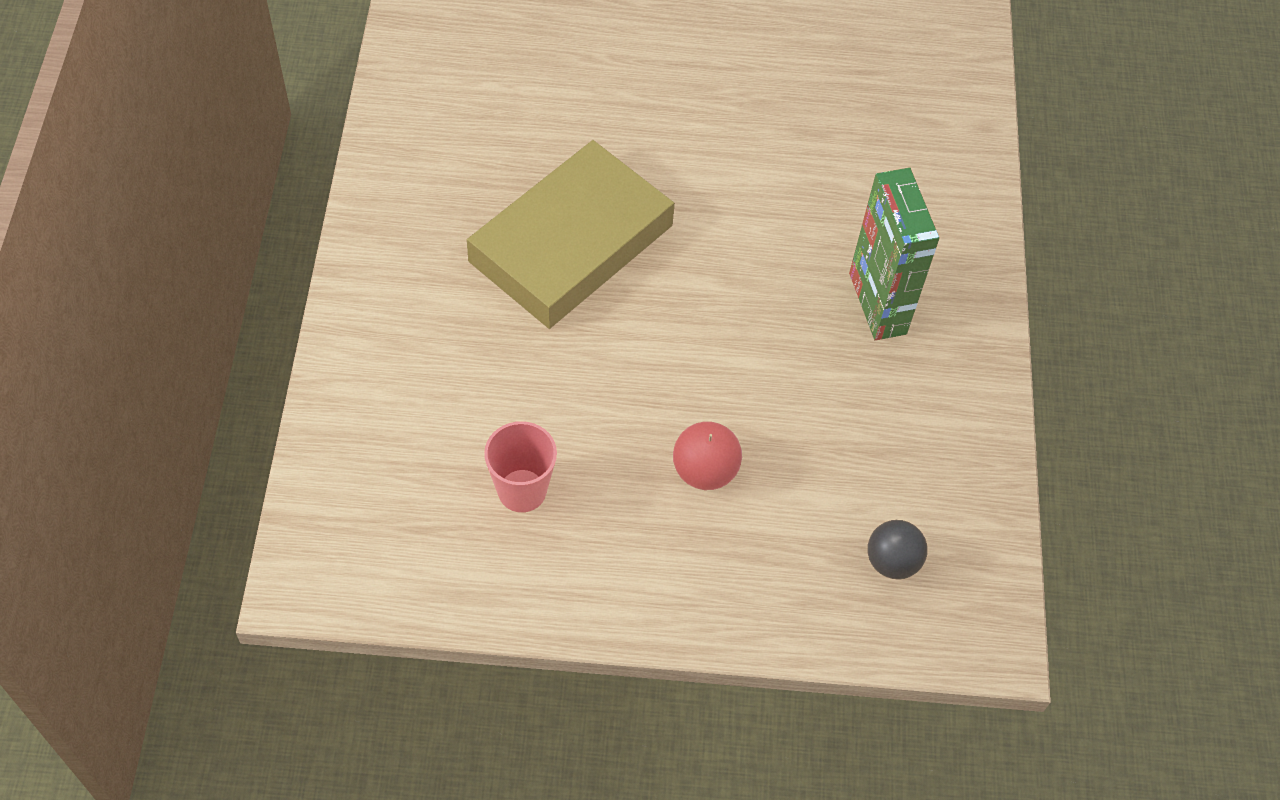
**Which of the cup at pixel (521, 463) or the spot at pixel (297, 676) is the shorter distance from the camera?**
The cup at pixel (521, 463), I think.

**Which of the spot at pixel (747, 147) or the spot at pixel (469, 519) is the shorter distance from the camera?**
The spot at pixel (469, 519), by the look of it.

**The spot at pixel (1207, 111) and the ball at pixel (897, 549): which is further from the camera?**
My answer is the spot at pixel (1207, 111).

